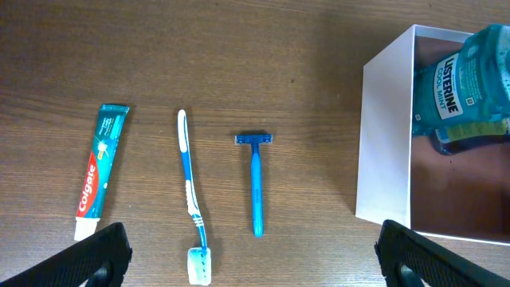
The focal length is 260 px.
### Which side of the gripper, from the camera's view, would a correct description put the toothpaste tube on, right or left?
left

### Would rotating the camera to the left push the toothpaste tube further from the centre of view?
no

